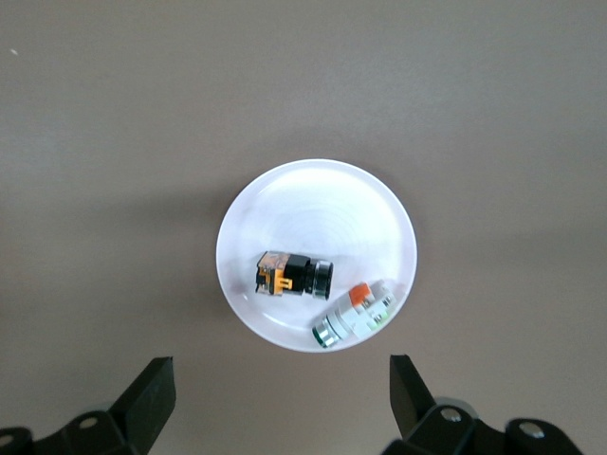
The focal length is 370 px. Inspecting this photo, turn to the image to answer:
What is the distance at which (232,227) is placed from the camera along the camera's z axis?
0.342 meters

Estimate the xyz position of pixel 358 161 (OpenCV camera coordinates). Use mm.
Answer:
(48, -62, 336)

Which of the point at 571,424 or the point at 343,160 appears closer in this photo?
the point at 343,160

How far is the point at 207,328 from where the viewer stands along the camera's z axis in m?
0.373

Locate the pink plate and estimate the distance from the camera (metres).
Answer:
(248, 228), 0.346 metres

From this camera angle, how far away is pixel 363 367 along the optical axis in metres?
0.381

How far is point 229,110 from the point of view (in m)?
0.327

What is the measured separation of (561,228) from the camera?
34.8cm

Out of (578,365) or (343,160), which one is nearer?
(343,160)

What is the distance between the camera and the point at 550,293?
0.362 m

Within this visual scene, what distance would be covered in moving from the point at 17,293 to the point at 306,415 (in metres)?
0.323

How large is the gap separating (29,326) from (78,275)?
0.080 m

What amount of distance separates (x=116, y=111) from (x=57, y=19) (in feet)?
0.284

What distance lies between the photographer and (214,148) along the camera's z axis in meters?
0.335

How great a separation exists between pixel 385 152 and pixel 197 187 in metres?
0.176

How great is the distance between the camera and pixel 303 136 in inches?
13.05

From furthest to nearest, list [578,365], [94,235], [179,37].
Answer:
[578,365] → [94,235] → [179,37]

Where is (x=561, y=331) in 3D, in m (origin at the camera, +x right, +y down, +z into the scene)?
(0.261, 0.104, 0.370)
